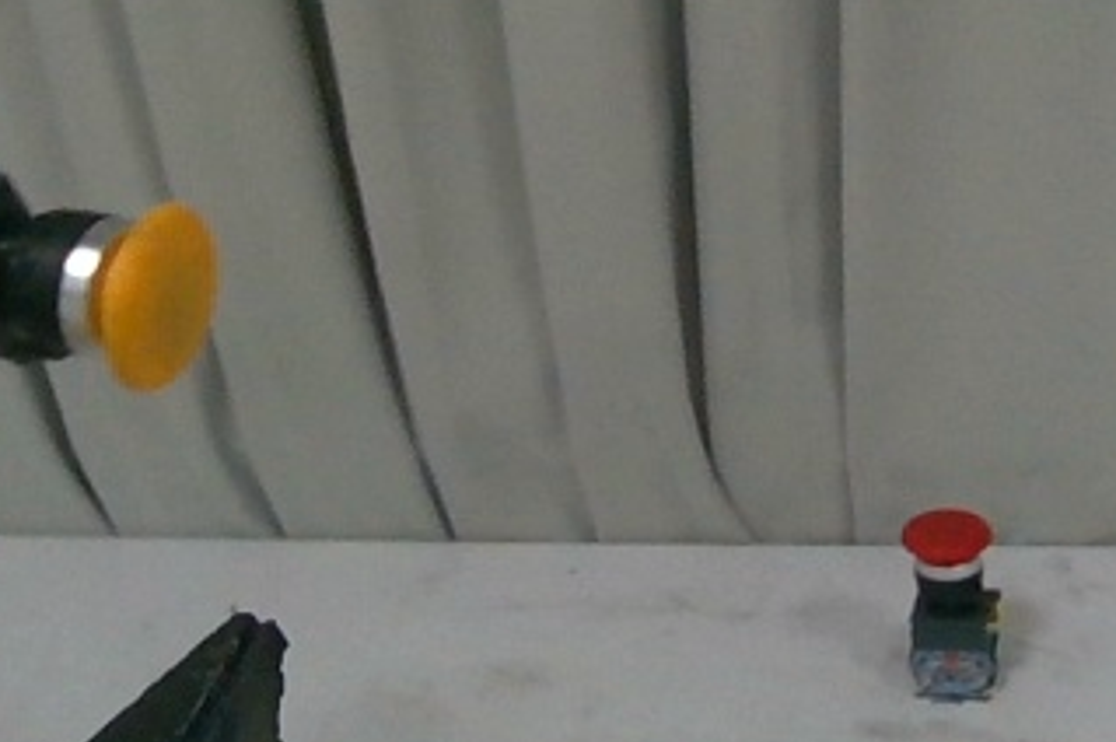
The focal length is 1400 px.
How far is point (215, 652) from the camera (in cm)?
9.2
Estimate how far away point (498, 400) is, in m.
0.725
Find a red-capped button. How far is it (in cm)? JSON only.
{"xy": [946, 537], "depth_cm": 57.9}
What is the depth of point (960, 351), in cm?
65.1
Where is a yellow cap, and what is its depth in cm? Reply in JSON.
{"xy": [155, 292], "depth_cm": 25.9}
